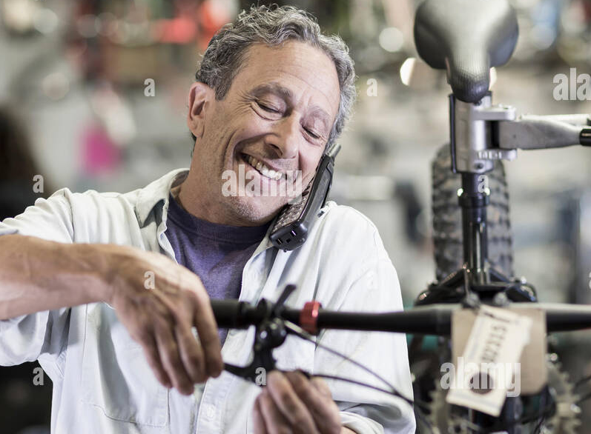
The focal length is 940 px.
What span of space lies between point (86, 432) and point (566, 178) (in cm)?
312

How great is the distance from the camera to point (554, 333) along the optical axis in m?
0.93

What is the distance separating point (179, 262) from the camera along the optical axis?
1096 millimetres

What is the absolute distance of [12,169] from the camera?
10.9 feet

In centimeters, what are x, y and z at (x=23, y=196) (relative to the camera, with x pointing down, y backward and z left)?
(-7, -313, 92)

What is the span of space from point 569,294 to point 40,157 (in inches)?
87.9

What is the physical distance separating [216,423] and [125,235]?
0.25 metres

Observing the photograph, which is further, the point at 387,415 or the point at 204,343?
the point at 387,415

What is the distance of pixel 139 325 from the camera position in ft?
2.80

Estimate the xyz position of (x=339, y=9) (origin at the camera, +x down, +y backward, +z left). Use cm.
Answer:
(-71, -319, -15)

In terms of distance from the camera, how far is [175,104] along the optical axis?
3.77 m

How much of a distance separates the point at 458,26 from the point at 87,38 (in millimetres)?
2491

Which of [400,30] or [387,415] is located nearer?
[387,415]

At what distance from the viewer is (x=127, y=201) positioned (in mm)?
1165

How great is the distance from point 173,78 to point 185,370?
2.84m

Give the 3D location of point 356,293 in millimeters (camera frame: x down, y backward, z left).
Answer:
(91, -1111, -72)

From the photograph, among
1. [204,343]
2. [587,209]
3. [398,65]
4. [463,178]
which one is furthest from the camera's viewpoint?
[587,209]

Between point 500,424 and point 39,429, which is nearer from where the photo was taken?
point 500,424

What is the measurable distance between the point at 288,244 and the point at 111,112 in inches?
113

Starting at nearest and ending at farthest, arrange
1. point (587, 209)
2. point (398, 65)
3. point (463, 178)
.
point (463, 178) → point (398, 65) → point (587, 209)

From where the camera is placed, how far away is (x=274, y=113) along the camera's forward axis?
1.05m

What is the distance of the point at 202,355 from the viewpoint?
2.74ft

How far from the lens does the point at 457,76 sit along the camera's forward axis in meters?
0.99
